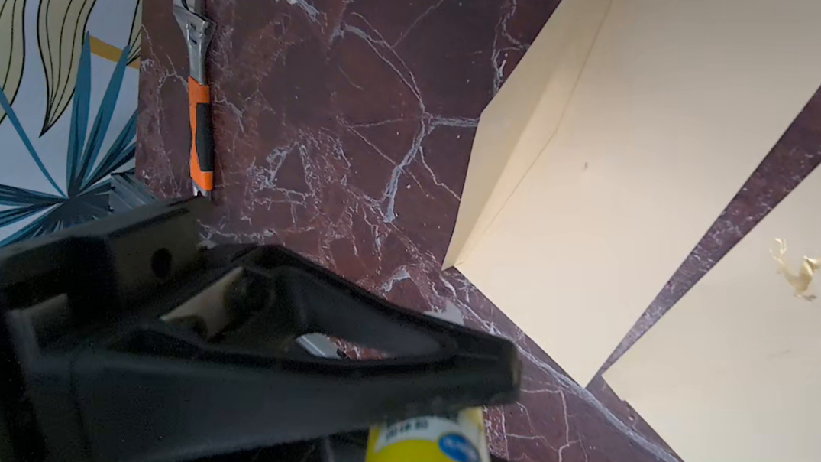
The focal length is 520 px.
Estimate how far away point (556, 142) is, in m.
0.297
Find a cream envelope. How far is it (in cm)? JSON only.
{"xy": [686, 48], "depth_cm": 25.1}
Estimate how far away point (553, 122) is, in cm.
29.7
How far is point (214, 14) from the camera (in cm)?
47.9
